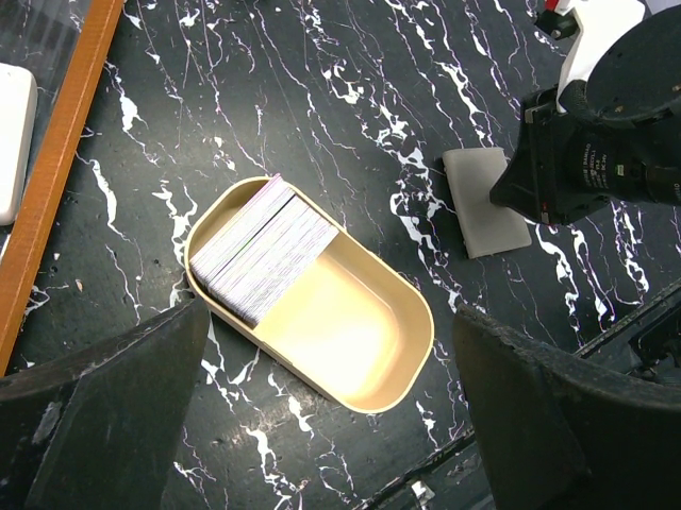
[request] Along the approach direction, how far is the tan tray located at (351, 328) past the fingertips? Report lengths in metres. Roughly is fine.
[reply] 0.09 metres
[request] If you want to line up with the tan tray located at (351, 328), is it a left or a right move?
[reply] right
